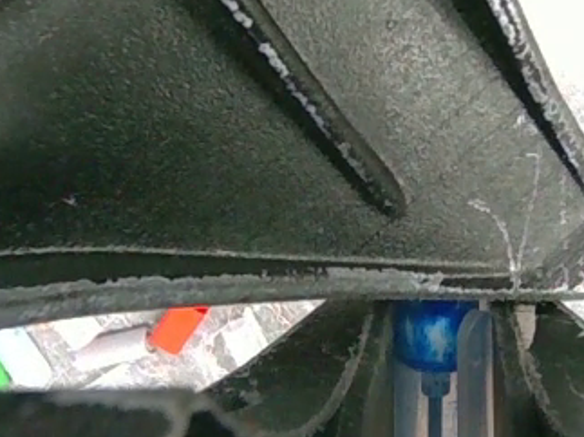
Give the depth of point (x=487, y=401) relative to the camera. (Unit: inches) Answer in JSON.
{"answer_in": 4.1}
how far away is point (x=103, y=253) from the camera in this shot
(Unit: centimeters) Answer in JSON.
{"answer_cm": 8.2}
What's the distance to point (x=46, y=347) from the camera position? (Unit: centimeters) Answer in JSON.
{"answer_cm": 35.9}
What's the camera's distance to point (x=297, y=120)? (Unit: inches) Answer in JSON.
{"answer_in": 3.2}
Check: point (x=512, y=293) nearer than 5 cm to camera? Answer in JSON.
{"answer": false}
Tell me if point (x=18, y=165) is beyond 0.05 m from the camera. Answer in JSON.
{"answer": true}
